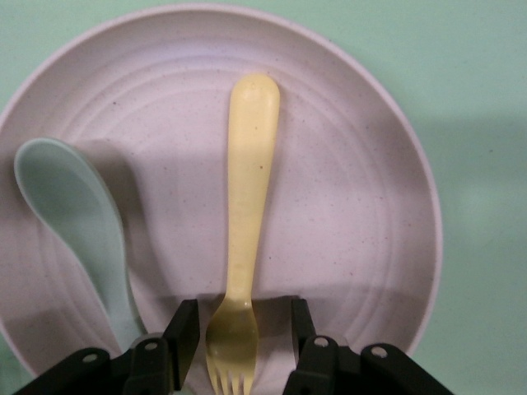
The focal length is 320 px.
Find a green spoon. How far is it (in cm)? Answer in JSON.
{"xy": [78, 222], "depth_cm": 14.4}
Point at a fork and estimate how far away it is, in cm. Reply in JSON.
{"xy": [247, 214], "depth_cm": 14.2}
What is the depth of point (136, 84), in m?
0.142
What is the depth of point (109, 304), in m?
0.143
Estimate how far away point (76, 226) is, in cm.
14.4
